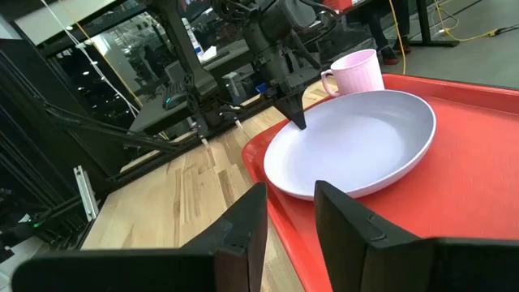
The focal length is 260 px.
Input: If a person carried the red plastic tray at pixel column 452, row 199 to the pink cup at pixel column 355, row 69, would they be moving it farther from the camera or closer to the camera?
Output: farther
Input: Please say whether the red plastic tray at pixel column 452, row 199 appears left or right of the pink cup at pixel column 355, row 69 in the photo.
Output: right
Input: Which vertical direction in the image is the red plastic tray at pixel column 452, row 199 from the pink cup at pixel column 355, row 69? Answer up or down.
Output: down
